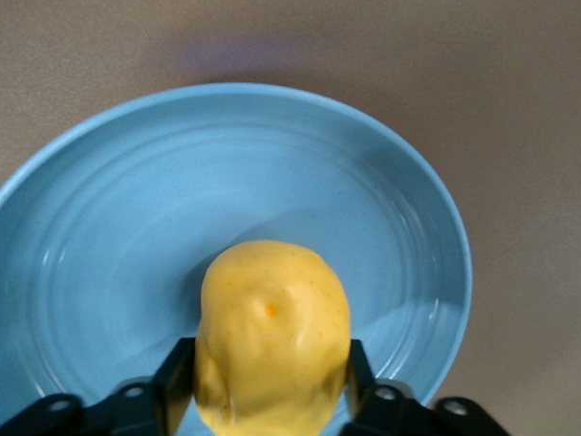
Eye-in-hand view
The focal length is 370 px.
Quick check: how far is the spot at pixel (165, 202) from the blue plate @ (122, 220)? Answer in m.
0.018 m
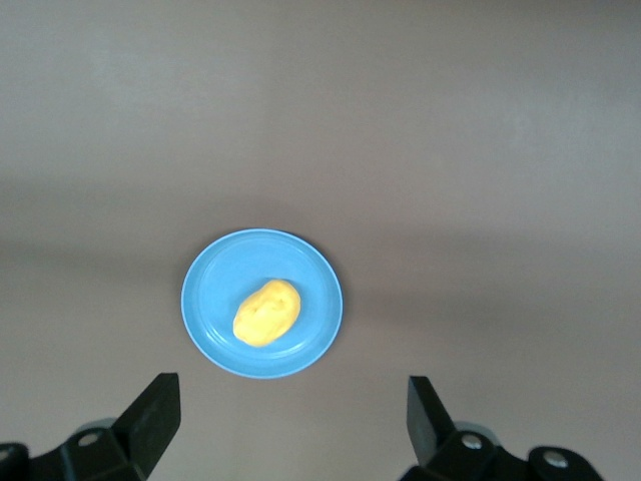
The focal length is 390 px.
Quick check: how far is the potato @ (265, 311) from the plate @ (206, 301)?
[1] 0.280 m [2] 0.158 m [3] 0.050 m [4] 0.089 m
4
